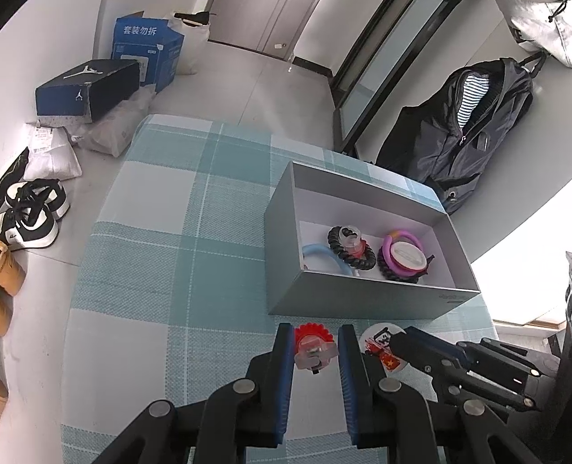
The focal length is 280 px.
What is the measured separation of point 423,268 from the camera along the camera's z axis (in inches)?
9.62

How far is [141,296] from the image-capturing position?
163 mm

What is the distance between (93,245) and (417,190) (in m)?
0.424

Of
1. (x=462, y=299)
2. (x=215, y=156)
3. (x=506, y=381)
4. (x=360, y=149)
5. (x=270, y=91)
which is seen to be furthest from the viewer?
(x=270, y=91)

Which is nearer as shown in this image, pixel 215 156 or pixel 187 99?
pixel 215 156

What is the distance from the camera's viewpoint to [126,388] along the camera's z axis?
0.407ft

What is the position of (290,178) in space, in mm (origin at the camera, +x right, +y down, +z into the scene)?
(3, -38, 195)

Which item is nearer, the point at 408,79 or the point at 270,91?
the point at 408,79

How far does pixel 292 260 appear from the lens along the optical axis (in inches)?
6.35

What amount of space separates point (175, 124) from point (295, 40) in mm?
2252

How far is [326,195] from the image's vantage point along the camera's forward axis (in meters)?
0.236

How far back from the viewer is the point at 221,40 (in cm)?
192.8

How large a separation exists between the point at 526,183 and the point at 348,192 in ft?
1.461

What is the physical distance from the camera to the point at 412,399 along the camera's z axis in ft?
0.204

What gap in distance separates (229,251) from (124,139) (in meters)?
0.806

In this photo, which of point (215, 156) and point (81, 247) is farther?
point (81, 247)

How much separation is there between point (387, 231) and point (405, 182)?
16.2 cm

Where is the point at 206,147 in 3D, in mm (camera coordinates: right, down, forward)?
(-85, -91, 278)

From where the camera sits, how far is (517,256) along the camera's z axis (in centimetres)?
46.4

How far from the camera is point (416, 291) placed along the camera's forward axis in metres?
0.180

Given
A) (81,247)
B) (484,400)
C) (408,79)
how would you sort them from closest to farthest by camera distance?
(484,400) → (81,247) → (408,79)

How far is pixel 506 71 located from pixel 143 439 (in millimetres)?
654

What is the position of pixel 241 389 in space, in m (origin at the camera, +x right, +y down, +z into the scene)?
(-0.014, 0.047, 0.073)
